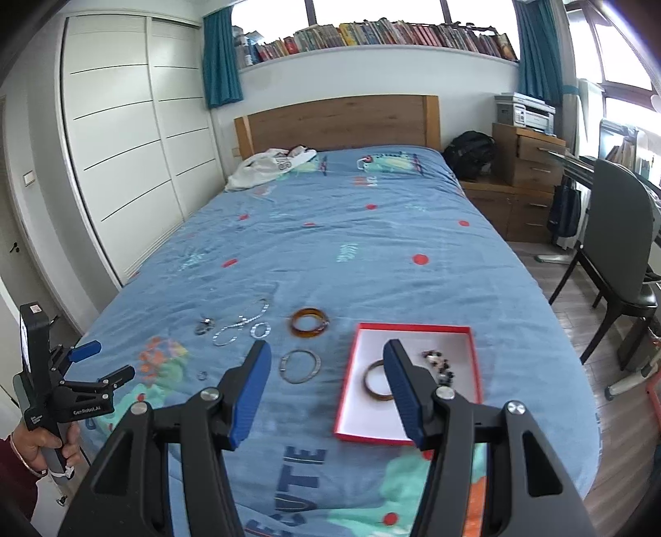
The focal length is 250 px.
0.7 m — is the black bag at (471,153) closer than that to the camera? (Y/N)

N.

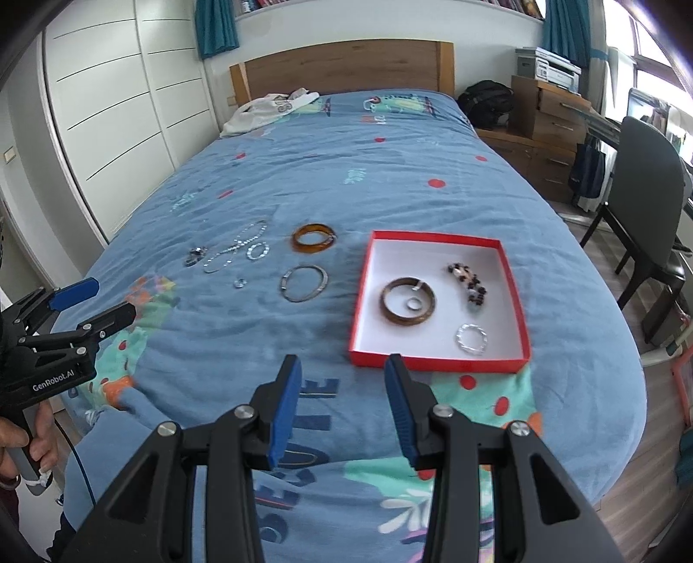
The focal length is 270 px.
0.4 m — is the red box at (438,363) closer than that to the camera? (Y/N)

Y.

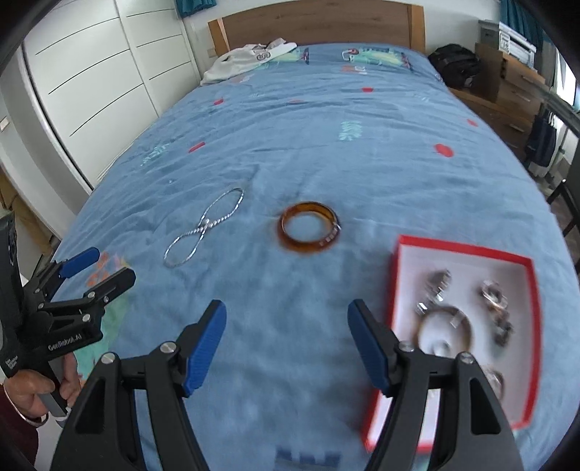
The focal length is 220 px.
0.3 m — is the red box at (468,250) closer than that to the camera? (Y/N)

Y.

